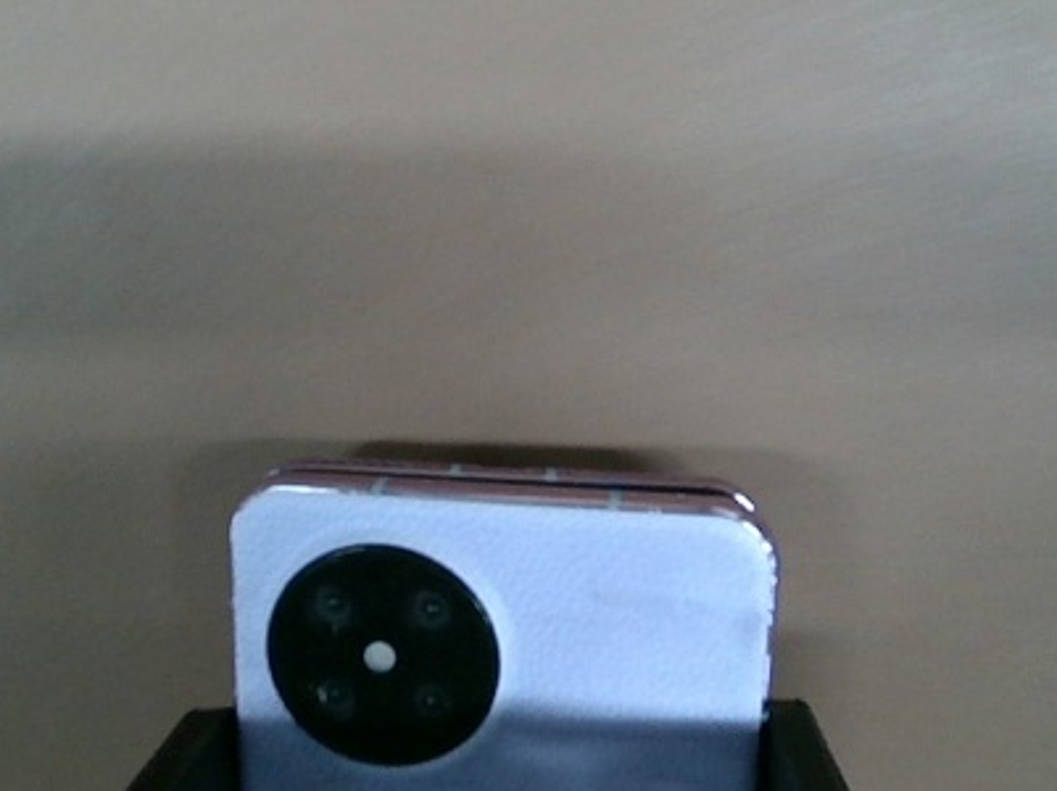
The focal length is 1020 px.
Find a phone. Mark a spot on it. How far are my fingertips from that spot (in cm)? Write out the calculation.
Where the fingertips would meet: pixel (497, 734), depth ≈ 16.4 cm
Phone: pixel (502, 668), depth ≈ 13.5 cm
Ahead = object depth − fingertip depth = 13.5 − 16.4 = -2.9 cm
Right of the fingertips ≈ 0.2 cm
Down from the fingertips ≈ -1.9 cm
Distance = √(ahead² + right² + down²) = √((-2.9)² + 0.2² + (-1.9)²) = 3.5 cm
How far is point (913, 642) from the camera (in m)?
0.17
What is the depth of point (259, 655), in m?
0.14
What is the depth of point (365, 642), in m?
0.14
